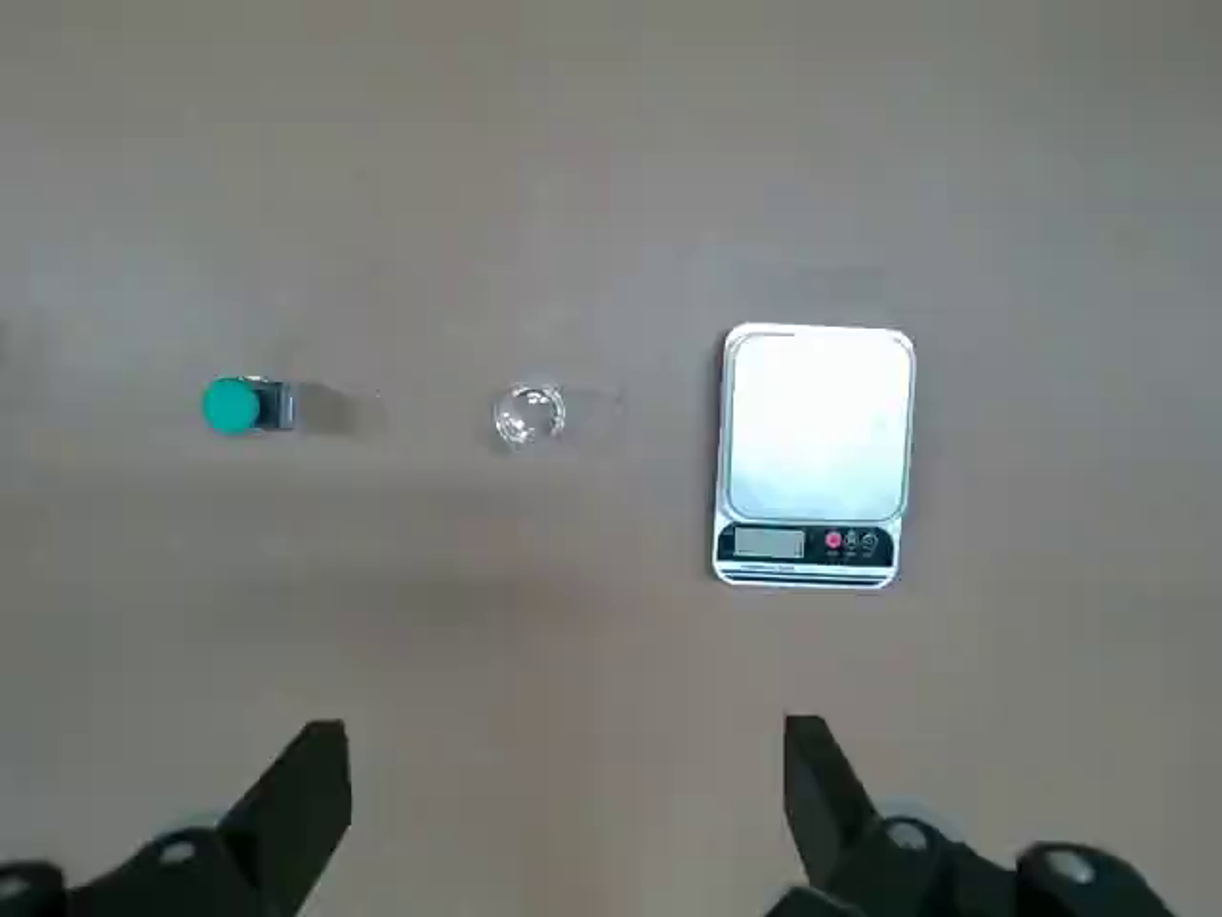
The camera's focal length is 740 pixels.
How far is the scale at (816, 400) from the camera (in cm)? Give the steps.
Actual span ≈ 20.2 cm
Edges: (805, 588), (821, 326)
Span in pixels = √((821 - 805)² + (588 - 326)²) = 262 px
Distance from the camera = focal length · actual span / span in pixels = 740 · 20.2 / 262 = 57.1 cm
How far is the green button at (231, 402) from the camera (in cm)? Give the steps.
Actual span ≈ 3.8 cm
Edges: (231, 379), (231, 434)
Span in pixels = 434 - 379 = 55 px
Distance from the camera = focal length · actual span / span in pixels = 740 · 3.8 / 55 = 51.1 cm
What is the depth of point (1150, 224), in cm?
57.5
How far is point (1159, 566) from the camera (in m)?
0.602
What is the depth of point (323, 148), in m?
0.560
